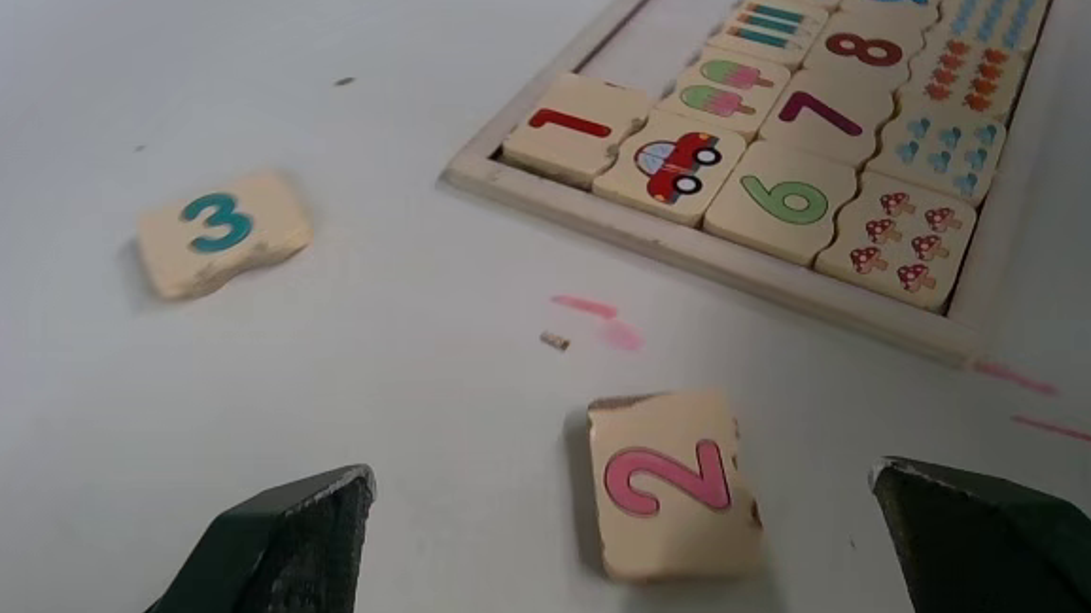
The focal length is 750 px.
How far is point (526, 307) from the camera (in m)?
0.16
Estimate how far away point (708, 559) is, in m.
0.12
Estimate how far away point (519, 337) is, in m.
0.16
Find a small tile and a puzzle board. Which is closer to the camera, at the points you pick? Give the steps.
Small tile: pixel (566, 140), depth ≈ 18.8 cm
Puzzle board: pixel (948, 2), depth ≈ 22.9 cm
Depths: 18.8 < 22.9
Closer: small tile
